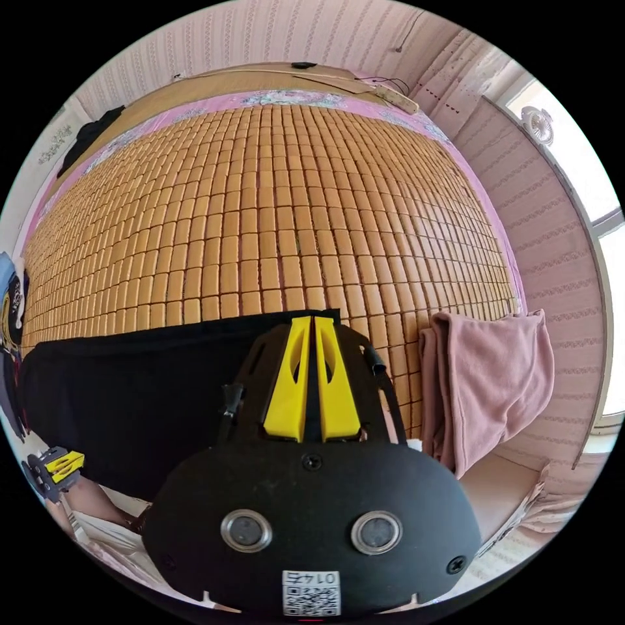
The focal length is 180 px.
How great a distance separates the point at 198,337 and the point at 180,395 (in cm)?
6.5

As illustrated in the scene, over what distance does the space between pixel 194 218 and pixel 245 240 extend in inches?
3.16

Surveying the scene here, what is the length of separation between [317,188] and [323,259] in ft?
0.357

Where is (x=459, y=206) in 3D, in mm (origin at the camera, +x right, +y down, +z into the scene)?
(308, -232, 260)

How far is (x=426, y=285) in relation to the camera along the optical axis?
0.208 meters

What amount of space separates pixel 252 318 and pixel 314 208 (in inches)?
5.93

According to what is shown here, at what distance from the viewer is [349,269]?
7.67 inches

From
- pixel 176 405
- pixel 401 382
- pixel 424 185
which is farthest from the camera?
pixel 424 185

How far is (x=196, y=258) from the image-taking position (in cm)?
17.4

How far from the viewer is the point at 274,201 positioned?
7.78 inches

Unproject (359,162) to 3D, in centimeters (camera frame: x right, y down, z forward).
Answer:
(8.0, -25.2, 22.7)

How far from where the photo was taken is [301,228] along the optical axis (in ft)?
0.639

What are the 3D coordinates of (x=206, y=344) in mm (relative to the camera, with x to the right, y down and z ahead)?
(-101, 26, 160)

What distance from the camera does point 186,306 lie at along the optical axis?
0.164 m

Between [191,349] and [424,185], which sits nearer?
[191,349]

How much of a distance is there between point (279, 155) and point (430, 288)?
0.947 ft

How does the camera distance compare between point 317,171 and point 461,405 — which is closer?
point 461,405

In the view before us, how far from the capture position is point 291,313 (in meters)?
0.178

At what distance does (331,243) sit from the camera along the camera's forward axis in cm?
19.7

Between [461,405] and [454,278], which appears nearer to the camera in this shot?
[461,405]

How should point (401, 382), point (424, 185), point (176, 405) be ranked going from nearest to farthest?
point (176, 405) → point (401, 382) → point (424, 185)

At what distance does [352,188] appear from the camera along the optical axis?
21.7 centimetres

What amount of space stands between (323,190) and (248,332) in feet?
0.668
